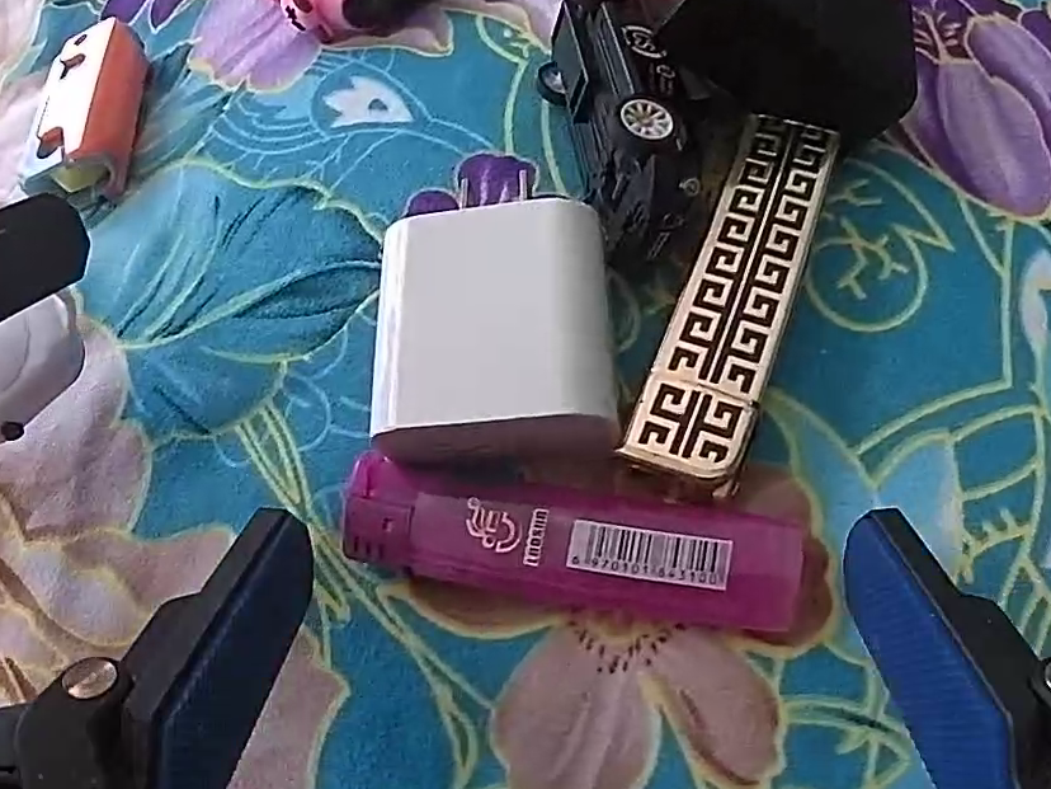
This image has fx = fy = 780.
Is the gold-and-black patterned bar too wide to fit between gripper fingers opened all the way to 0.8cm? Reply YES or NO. YES
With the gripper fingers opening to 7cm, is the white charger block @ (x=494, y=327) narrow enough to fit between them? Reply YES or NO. YES
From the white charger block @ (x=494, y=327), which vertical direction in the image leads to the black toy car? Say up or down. up
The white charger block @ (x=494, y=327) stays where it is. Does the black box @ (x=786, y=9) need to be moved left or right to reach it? left
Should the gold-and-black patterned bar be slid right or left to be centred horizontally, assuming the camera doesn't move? left
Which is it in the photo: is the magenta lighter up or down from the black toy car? down
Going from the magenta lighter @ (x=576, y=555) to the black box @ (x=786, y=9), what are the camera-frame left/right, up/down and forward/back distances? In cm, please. right 4.0, up 9.8, forward 1.4
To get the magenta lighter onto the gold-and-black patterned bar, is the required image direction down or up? up
